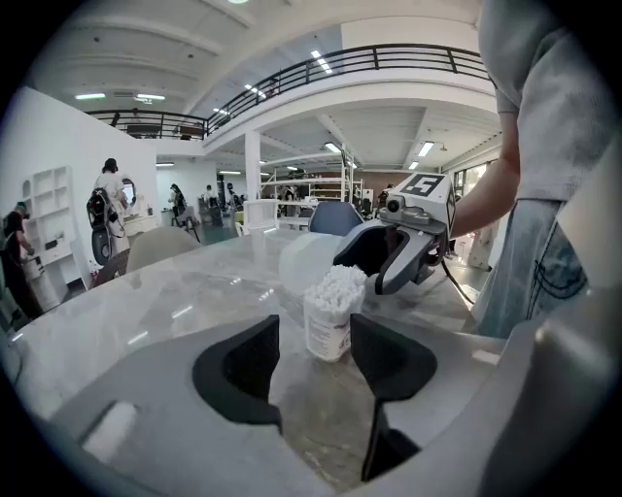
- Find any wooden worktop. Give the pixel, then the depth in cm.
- No wooden worktop in view, so I can't say.
